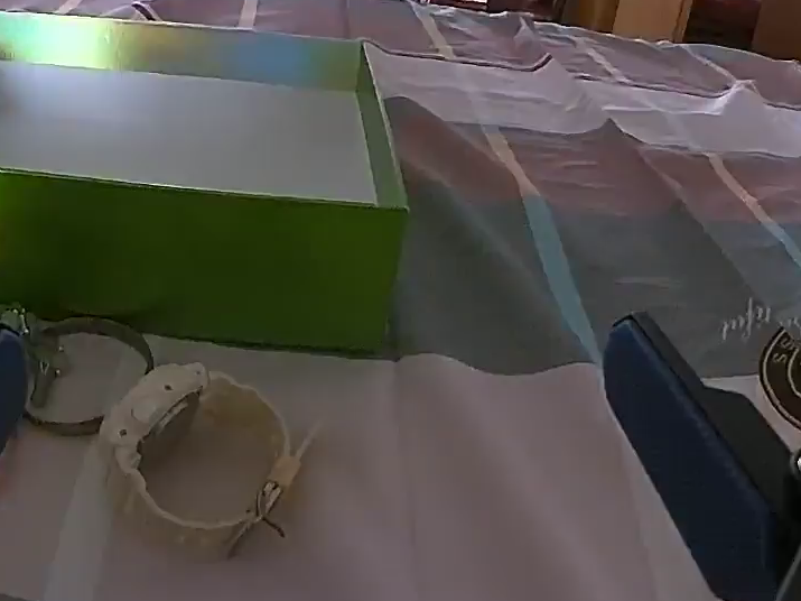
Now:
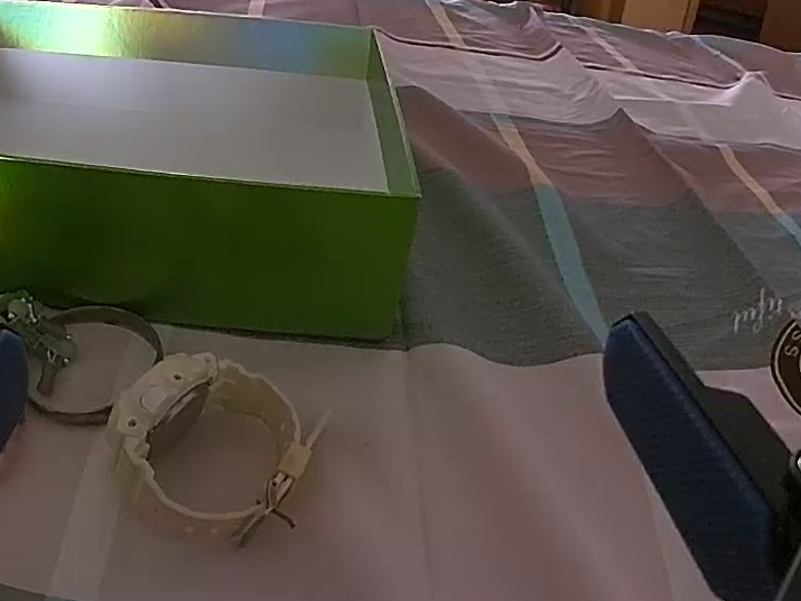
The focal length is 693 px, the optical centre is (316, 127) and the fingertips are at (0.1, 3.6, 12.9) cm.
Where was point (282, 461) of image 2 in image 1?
[272, 471]
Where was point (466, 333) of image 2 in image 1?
[455, 344]
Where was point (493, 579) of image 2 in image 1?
[480, 586]
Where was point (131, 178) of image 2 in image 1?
[124, 191]
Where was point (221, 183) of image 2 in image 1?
[212, 195]
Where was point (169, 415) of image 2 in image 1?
[160, 425]
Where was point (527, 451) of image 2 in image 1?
[514, 459]
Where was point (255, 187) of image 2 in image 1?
[246, 200]
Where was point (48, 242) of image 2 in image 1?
[41, 254]
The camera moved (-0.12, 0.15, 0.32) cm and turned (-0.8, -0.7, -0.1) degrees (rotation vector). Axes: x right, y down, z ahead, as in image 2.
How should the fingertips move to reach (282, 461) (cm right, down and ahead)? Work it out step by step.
Match in image 1: (272, 471)
Lens distortion: too large to triangulate
Estimated depth ~ 20.4 cm
Right of the camera ~ -1.1 cm
Down from the camera ~ 10.7 cm
Offset = (right, down, depth) - fingertips = (-1.1, 10.7, 20.4) - (0.1, 3.6, 12.9) = (-1.2, 7.1, 7.5) cm
Is that point where the fingertips would close? no
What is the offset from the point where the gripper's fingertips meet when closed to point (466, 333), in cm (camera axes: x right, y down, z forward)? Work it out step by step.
Match in image 1: (455, 344)
Lens distortion: small
Corrected for the turn = (455, 344) rotated by (0.8, 0.7, 0.1) degrees = (463, 334)
Parallax in x = 463 - 466 = -3 px, too small to triangulate
Estimated depth ~ 29.2 cm
Right of the camera ~ 6.6 cm
Down from the camera ~ 9.1 cm
Offset = (right, down, depth) - fingertips = (6.6, 9.1, 29.2) - (0.1, 3.6, 12.9) = (6.5, 5.5, 16.3) cm
Is that point where the fingertips would close? no
